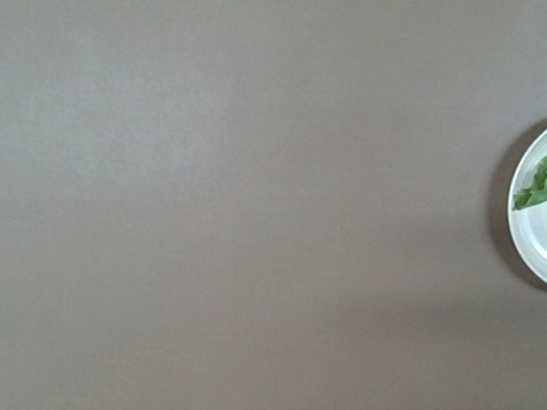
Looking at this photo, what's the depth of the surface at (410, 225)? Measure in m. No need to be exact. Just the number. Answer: 0.59
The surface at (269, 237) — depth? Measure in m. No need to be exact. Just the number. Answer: 0.60
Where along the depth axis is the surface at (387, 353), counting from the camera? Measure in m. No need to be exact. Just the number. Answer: 0.60
